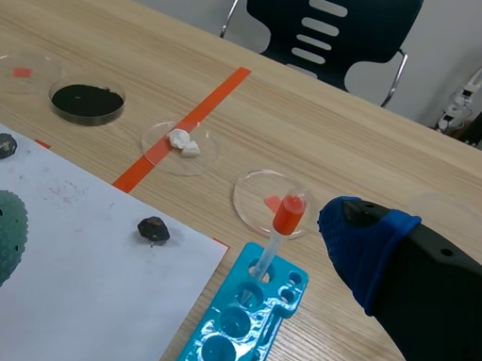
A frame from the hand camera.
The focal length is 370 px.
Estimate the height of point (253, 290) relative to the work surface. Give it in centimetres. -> 6.9
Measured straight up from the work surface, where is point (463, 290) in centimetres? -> 22.4
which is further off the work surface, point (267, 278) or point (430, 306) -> point (430, 306)
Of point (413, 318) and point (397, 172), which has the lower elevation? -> point (397, 172)
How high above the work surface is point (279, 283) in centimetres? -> 7.0
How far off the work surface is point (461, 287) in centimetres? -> 22.4
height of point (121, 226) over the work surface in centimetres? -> 0.0
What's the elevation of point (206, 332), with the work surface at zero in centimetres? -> 6.7
